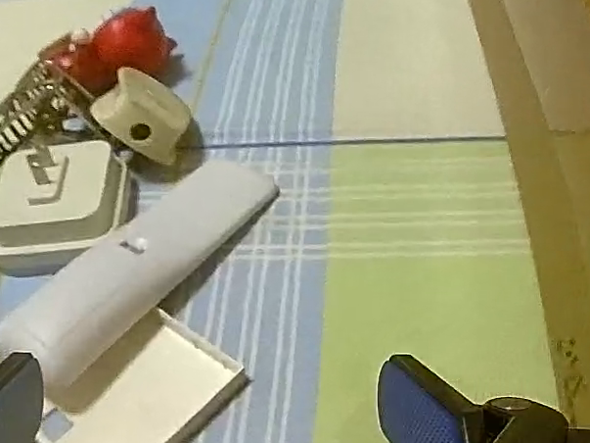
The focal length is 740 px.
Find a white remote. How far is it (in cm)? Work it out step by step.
Location: (138, 264)
Edges: (108, 234), (165, 296)
Size in the image = √((165 − 108)² + (296 − 234)²) = 84 px
Actual size ≈ 3.6 cm
Distance = focal length × actual size / size in the image = 740 × 3.6 / 84 = 31.7 cm
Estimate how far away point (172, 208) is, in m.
0.324
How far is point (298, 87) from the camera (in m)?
0.399
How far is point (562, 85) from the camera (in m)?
0.219
